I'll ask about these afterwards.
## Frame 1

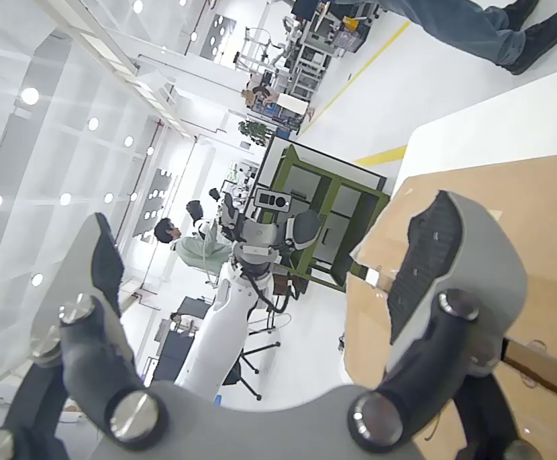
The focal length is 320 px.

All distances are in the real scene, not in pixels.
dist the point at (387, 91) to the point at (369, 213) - 4.7 ft
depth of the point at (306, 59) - 17.6 ft
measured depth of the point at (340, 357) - 6.8 ft
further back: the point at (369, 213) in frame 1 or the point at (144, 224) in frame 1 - the point at (144, 224) in frame 1
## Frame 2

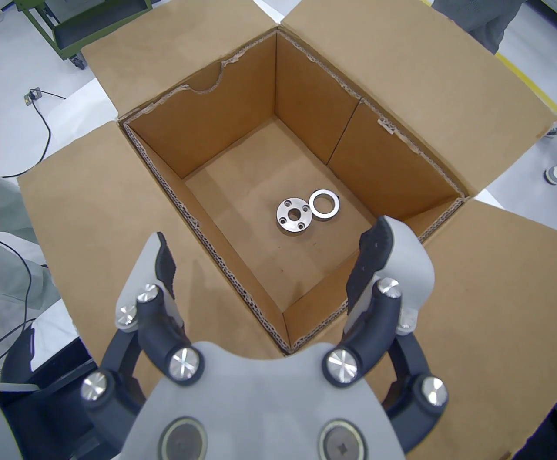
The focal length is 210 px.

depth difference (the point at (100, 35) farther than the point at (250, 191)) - 2.5 ft
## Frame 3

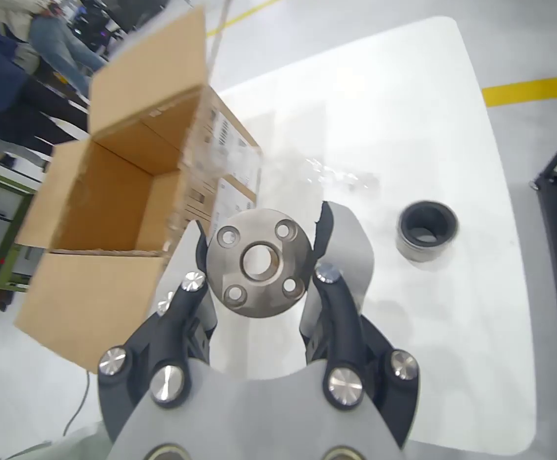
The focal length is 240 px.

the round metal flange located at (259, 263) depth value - 1.2 ft
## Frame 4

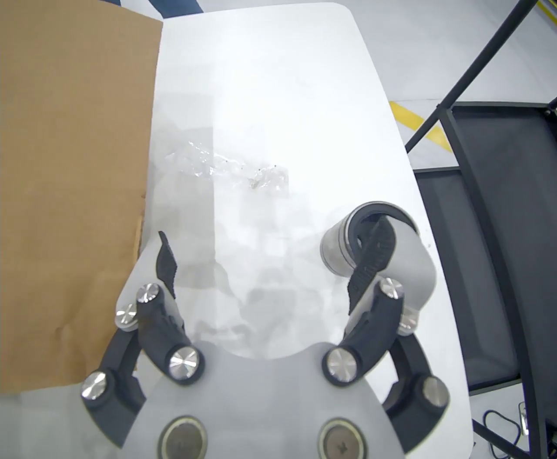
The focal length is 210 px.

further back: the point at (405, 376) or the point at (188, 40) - the point at (188, 40)
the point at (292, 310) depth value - 0.6 ft
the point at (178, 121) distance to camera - 0.8 ft
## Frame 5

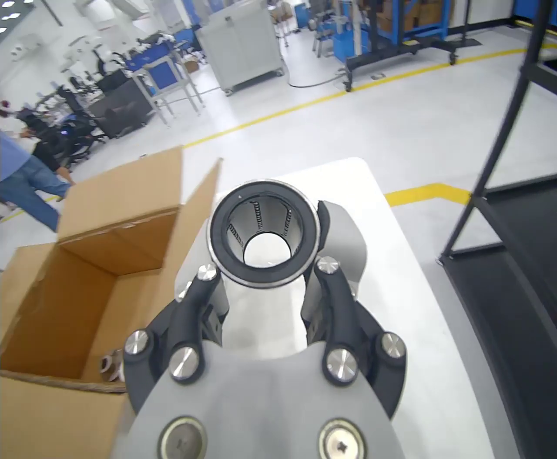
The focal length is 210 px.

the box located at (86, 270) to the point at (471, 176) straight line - 5.2 ft
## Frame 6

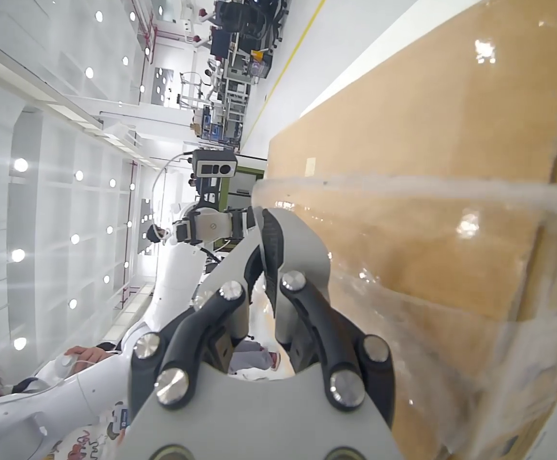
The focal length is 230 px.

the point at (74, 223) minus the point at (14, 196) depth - 3.9 ft
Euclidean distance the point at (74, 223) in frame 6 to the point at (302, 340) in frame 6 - 19.4 ft
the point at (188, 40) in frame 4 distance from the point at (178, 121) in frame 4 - 0.5 ft
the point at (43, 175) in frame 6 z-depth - 11.8 ft
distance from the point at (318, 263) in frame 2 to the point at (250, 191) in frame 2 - 0.5 ft
